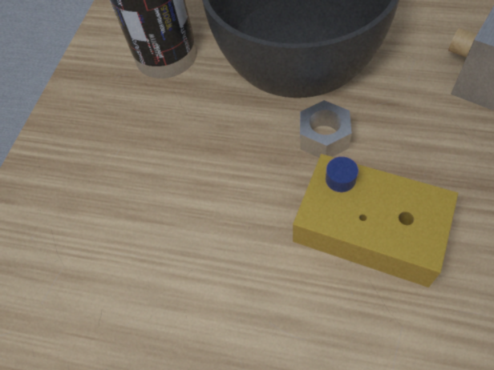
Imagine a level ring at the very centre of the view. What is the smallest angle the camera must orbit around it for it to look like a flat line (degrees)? 59 deg
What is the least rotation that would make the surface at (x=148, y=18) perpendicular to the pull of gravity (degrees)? 90 deg
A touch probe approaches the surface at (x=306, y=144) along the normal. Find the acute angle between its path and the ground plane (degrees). 0 deg
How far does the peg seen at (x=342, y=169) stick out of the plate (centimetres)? 1.2 cm
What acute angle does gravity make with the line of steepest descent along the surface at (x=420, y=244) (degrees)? 90 deg
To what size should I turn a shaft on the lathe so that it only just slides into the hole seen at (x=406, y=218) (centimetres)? 1.0 cm
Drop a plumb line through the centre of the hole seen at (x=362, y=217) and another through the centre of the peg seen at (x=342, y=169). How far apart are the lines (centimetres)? 3.2 cm
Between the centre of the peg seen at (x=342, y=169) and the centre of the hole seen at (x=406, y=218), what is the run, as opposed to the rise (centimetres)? 5.0 cm
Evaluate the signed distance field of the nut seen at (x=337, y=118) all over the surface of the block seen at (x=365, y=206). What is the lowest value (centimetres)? 1.4 cm
